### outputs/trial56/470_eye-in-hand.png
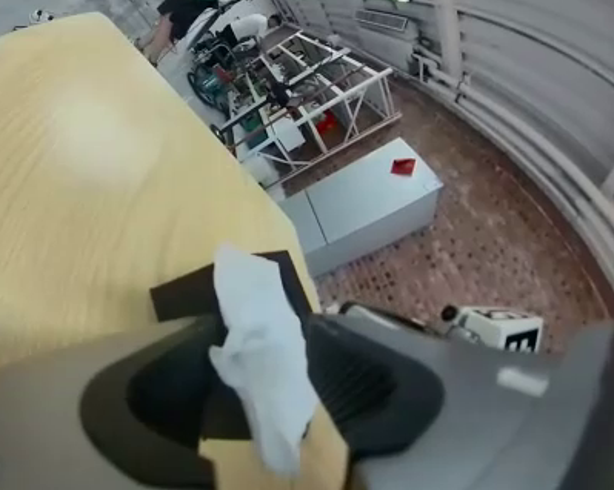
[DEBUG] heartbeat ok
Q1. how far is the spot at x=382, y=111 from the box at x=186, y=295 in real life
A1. approx 2.97 meters

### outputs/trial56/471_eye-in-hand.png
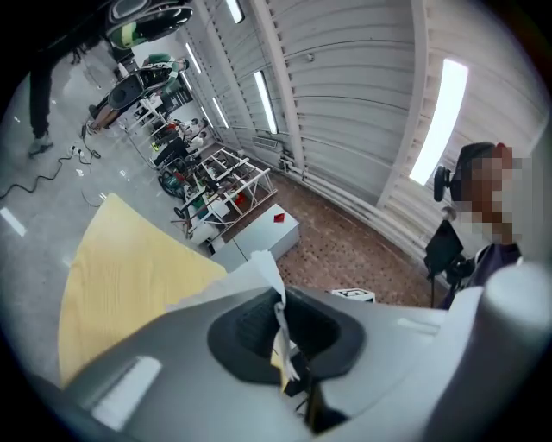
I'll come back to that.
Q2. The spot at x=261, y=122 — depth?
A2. Estimated at 3.03 meters.

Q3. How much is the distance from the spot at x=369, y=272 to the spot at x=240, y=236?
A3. Straight line: 1.99 meters.

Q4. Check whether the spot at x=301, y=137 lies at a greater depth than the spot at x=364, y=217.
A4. yes

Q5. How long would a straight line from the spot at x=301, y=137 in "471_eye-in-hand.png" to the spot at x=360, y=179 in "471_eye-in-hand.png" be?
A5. ~1.44 meters

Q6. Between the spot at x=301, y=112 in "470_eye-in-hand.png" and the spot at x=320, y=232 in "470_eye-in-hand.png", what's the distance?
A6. Just about 1.40 meters.

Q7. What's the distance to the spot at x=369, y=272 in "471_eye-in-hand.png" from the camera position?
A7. It's roughly 1.64 meters from the lens.

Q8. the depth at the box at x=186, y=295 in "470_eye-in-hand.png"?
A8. Around 0.14 meters.

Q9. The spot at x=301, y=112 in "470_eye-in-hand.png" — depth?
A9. It's 2.17 meters away.

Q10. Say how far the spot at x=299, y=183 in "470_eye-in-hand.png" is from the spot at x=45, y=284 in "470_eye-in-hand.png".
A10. It's about 2.68 meters.

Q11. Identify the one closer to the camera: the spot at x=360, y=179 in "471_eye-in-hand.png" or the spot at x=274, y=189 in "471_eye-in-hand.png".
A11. The closer one is the spot at x=360, y=179 in "471_eye-in-hand.png".

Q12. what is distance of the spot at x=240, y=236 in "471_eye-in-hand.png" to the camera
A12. Around 1.82 meters.

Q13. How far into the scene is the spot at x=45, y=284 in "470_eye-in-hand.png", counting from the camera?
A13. Close to 0.08 meters.

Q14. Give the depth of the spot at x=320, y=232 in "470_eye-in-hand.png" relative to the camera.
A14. Close to 1.60 meters.

